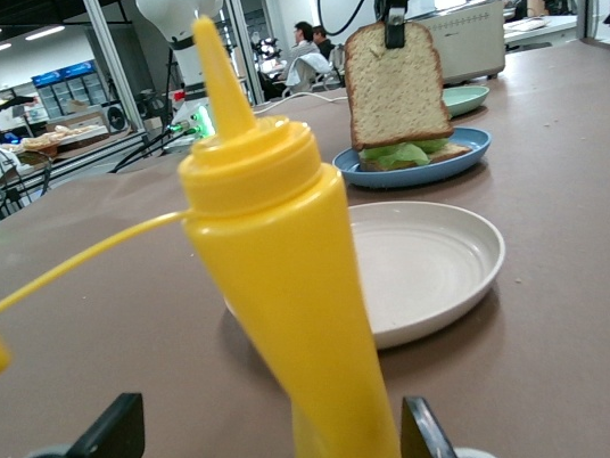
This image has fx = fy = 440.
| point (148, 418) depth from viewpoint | 24.2cm |
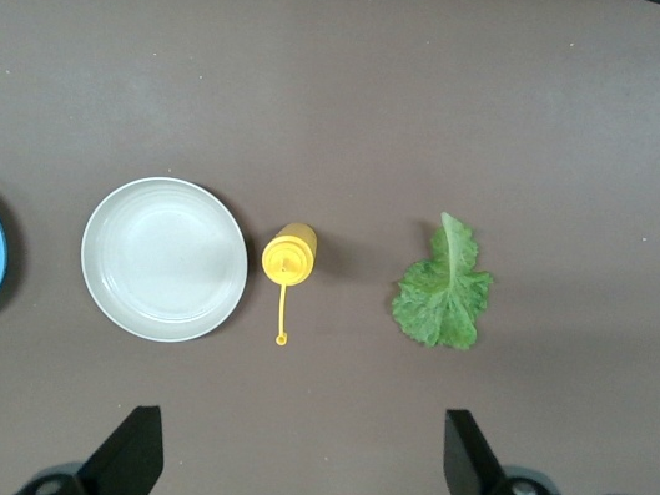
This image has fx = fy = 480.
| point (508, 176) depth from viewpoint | 57.1cm |
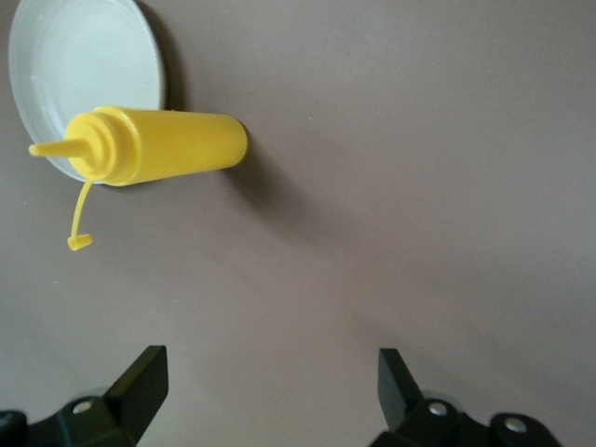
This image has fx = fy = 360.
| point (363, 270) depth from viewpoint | 32.1cm |
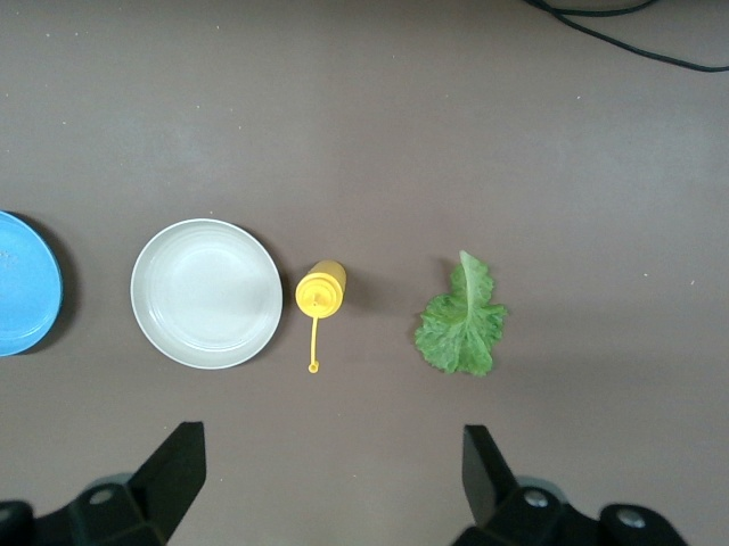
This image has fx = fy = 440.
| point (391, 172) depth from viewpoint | 56.8cm |
